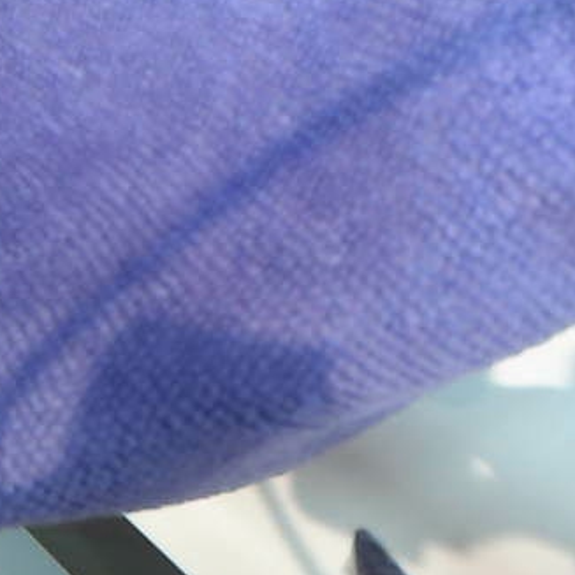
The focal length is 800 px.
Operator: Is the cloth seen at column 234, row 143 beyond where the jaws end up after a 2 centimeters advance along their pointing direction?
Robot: yep
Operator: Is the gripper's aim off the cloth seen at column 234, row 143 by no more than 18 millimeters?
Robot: nope
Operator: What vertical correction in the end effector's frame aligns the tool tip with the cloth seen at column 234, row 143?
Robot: up by 2.6 centimeters
